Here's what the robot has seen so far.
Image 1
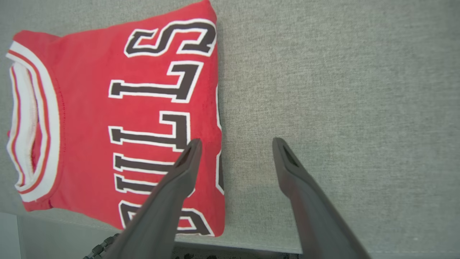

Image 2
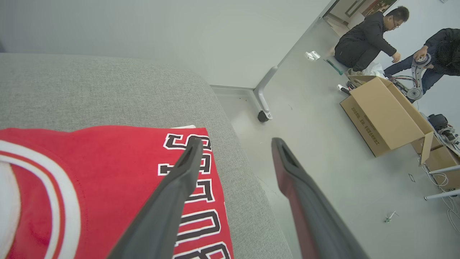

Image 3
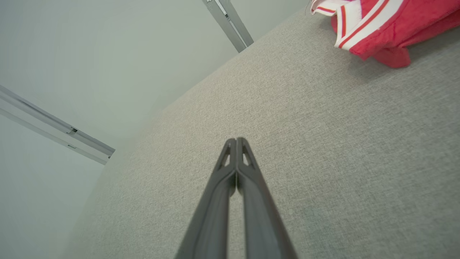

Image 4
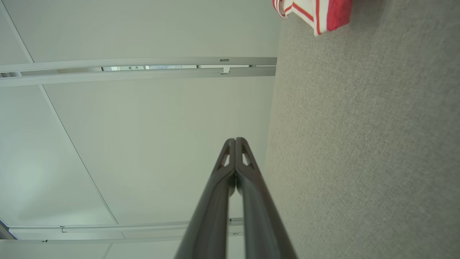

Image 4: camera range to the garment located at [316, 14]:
15.7 centimetres.
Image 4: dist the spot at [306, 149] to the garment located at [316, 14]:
17.7 centimetres.
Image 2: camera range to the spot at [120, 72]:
29.7 centimetres.
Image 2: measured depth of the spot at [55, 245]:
12.1 centimetres.
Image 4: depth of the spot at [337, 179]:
20.2 centimetres.
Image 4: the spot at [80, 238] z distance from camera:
125.4 centimetres.
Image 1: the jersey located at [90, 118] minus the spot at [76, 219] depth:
-5.7 centimetres.
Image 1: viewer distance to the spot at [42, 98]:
14.6 centimetres.
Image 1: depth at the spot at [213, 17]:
11.7 centimetres.
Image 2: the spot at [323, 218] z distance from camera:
6.1 centimetres.
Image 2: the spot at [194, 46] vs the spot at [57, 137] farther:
The spot at [194, 46].
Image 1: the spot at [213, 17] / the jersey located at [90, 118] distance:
11.8 centimetres.
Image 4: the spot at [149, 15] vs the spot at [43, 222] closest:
The spot at [149, 15].
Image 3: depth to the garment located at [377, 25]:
14.9 centimetres.
